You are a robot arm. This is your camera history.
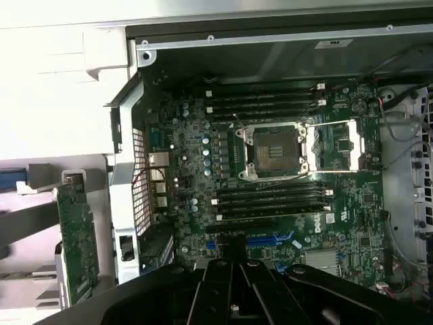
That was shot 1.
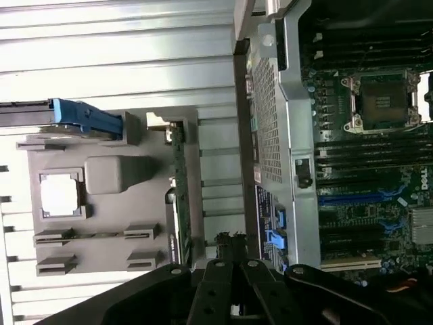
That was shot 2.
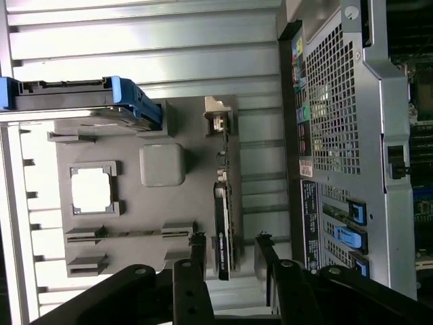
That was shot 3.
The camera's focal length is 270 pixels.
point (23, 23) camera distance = 32.2 cm
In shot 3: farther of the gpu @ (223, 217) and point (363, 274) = The gpu @ (223, 217)
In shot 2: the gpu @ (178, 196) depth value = 27.1 cm
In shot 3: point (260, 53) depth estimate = 31.8 cm
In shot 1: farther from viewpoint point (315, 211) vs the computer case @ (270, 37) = Point (315, 211)
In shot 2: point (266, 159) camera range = 25.8 cm
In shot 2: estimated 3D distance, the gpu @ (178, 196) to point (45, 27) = 28.8 cm
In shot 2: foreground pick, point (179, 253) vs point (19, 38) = Point (179, 253)
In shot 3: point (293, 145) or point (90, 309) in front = Point (90, 309)
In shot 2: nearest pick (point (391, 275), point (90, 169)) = Point (90, 169)
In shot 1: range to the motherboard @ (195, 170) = 35.1 cm
